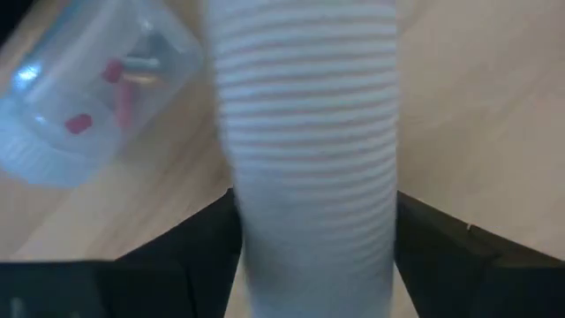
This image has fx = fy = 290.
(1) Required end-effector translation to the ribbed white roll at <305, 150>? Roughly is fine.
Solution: It needs 5 mm to the left, 32 mm up and 27 mm back.
